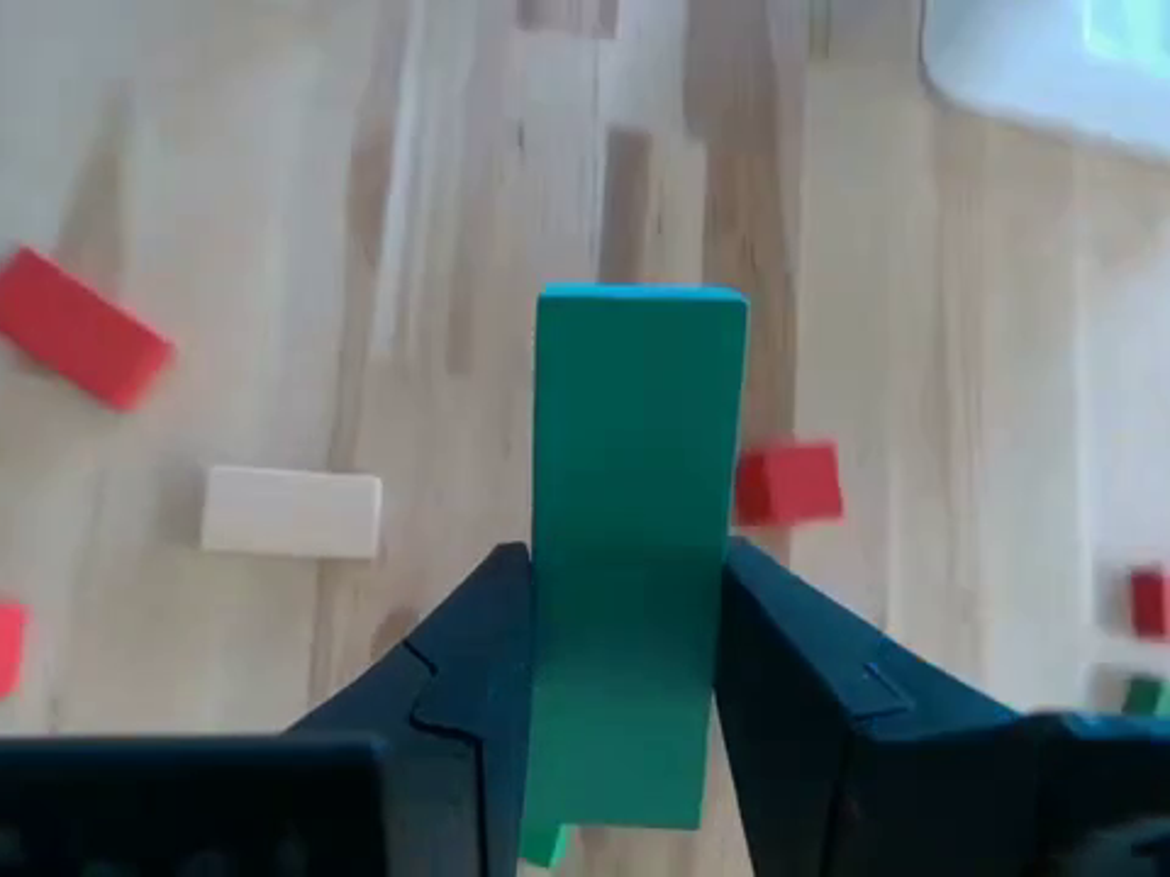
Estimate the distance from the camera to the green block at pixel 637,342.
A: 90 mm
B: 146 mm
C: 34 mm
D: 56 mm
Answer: A
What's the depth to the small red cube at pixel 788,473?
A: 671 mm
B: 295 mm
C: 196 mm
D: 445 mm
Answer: B
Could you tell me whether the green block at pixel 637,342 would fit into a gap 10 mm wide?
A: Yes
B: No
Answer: B
